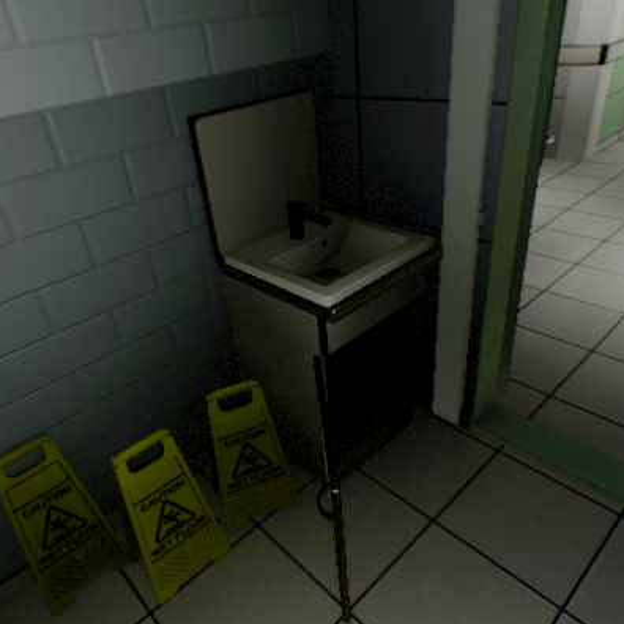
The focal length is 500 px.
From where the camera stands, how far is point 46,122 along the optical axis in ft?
4.77

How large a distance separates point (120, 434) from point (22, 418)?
39cm

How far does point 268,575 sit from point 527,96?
6.36 ft

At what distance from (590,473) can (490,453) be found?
0.39 metres

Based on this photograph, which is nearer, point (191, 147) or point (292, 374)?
point (191, 147)

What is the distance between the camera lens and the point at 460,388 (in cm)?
234

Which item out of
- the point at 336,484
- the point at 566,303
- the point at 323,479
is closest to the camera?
the point at 336,484

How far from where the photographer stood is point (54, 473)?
1.74 m

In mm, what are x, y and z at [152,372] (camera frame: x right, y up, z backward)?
(-644, -245, -1986)

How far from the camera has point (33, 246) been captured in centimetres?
153

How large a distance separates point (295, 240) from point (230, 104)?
56 cm

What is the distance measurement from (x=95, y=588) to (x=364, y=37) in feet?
7.70

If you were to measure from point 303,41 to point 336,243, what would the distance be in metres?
0.79

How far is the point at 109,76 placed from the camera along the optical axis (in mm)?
1540

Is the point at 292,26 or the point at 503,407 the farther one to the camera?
the point at 503,407

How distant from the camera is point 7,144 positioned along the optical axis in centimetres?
140

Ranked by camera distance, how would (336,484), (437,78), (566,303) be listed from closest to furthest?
(336,484)
(437,78)
(566,303)

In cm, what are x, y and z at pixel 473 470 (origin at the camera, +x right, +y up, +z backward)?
(70, -69, -221)

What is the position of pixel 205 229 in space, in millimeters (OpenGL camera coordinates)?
(-418, 319, -1957)

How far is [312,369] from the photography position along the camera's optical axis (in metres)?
1.85

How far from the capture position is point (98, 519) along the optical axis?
6.06 ft

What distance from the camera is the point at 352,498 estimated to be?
83.8 inches
